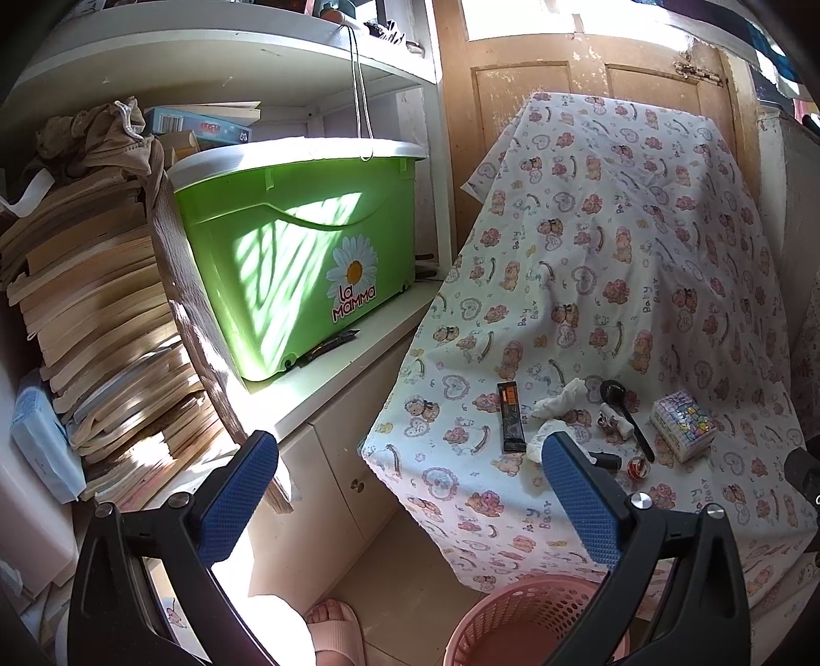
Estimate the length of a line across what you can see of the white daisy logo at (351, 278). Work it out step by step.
Physical size ≈ 10.9 cm
Edge pixels: (351, 237), (351, 310)
Apparent size = 310 - 237 = 73 px
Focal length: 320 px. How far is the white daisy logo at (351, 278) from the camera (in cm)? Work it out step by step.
Depth = focal length * physical size / apparent size = 320 * 10.9 / 73 = 47.8 cm
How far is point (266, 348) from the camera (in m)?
0.35
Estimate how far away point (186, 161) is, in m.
0.20
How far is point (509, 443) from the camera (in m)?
0.28
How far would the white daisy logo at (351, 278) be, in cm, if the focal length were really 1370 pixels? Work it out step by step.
Depth = focal length * physical size / apparent size = 1370 * 10.9 / 73 = 204.6 cm
